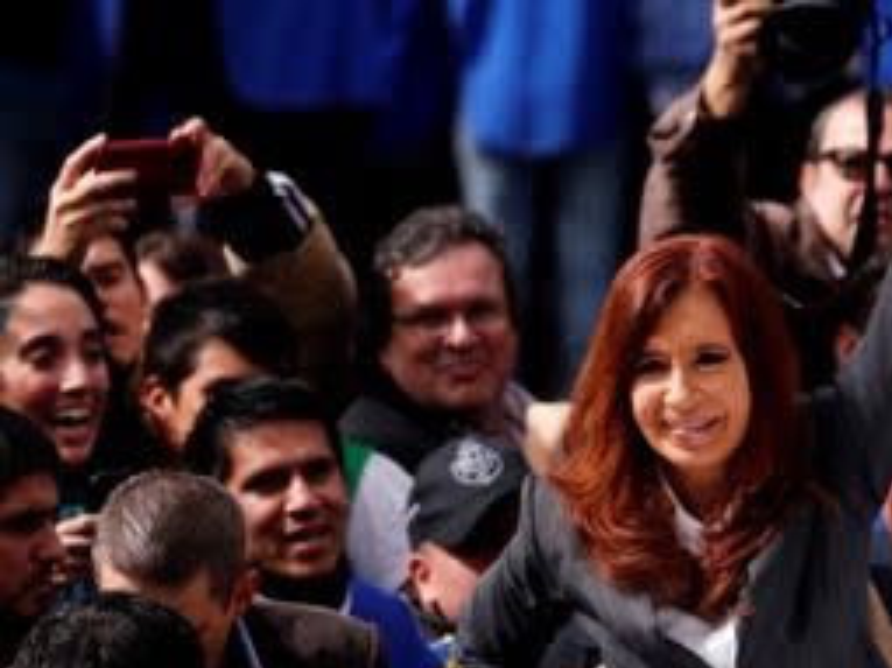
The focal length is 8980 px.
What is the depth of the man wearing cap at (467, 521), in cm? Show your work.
Opposite edges: (487, 436), (439, 633)
Real size ≈ 40.0 cm
Size in pixels = sqrt((487 - 439)^2 + (633 - 436)^2) = 203 px
Depth = focal length * real size / size in pixels = 8980 * 40.0 / 203 = 1769.5 cm
